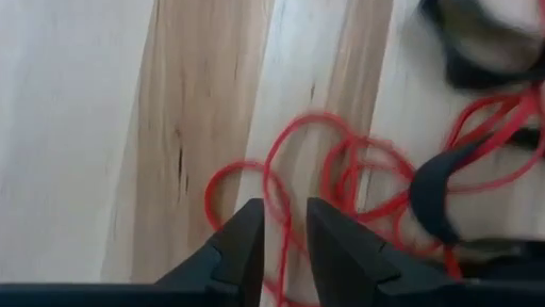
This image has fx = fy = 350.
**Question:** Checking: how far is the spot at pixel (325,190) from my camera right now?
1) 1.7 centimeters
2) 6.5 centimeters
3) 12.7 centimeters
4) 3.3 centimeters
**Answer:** 3

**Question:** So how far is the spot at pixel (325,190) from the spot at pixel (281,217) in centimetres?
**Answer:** 1.9 centimeters.

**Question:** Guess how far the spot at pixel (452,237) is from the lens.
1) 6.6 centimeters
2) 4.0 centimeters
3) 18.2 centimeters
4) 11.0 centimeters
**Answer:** 4

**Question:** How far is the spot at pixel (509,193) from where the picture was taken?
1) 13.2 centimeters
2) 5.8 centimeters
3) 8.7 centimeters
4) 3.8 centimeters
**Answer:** 1

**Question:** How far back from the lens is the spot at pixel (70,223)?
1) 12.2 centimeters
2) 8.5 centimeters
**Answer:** 1

